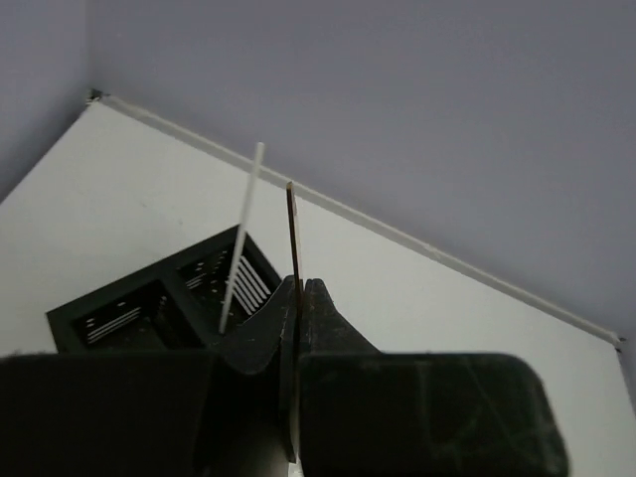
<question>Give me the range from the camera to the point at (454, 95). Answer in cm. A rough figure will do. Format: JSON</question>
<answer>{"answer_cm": 50}</answer>
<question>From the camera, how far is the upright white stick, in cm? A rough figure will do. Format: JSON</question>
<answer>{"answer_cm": 39}</answer>
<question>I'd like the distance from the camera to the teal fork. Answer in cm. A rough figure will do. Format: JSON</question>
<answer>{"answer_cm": null}</answer>
